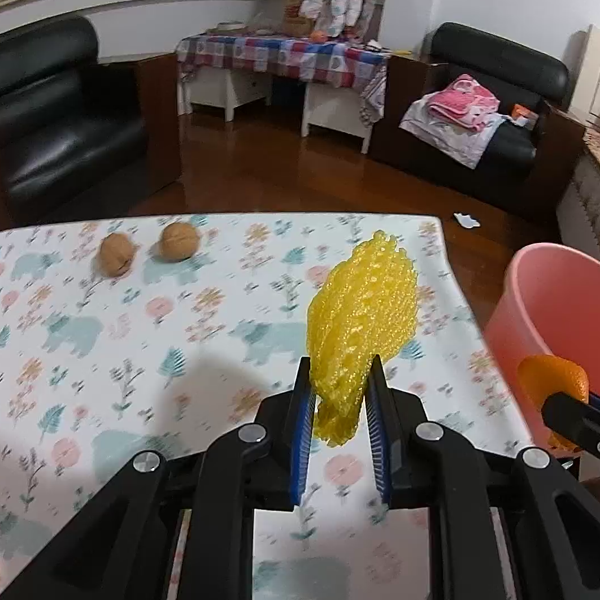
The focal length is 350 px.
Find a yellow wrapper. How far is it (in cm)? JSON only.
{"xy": [361, 314], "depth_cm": 11.3}
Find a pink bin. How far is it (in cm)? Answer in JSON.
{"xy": [562, 303], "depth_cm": 36.0}
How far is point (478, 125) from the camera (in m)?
1.237
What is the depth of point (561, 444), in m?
0.130
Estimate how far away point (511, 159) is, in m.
1.264
